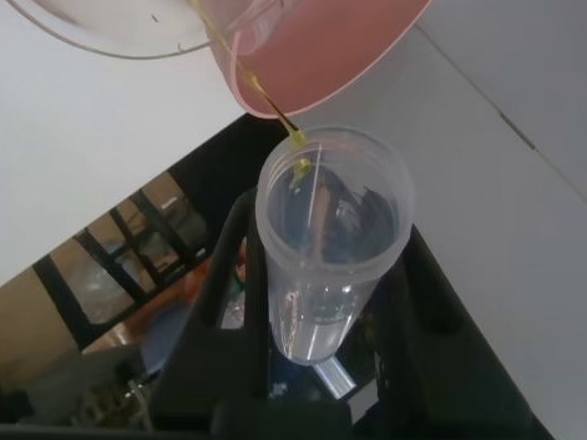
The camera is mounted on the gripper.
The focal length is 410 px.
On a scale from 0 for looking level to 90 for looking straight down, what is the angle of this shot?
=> 10 degrees
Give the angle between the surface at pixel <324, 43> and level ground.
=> 72 degrees
